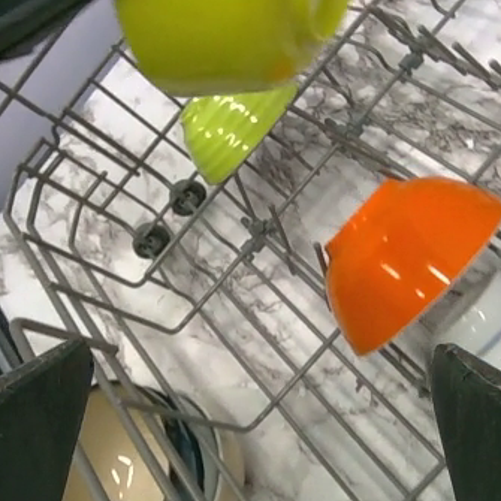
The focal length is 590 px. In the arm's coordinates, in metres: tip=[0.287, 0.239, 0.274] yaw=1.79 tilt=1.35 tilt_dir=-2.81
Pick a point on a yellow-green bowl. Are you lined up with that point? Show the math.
Yellow-green bowl: at (223, 127)
Going straight down, the gripper lands at: (472, 478)
Offset right in the picture ≈ -0.114 m
Offset up in the picture ≈ 0.233 m
Picture right, in the arm's axes = (cos(yaw), sin(yaw)) = (cos(1.79), sin(1.79)) = (-0.217, 0.976)
Picture up, in the arm's axes = (-sin(yaw), cos(yaw)) = (-0.976, -0.217)
Move = offset right * picture right + offset up * picture up = -0.114 * (-0.217, 0.976) + 0.233 * (-0.976, -0.217) = (-0.203, -0.162) m
Target = tip + move = (0.287, 0.239) + (-0.203, -0.162) = (0.084, 0.077) m
Length of the move = sqrt((-0.203)^2 + (-0.162)^2) = 0.260 m
Lined up (within 0.02 m)? 0.260 >= 0.02, so no
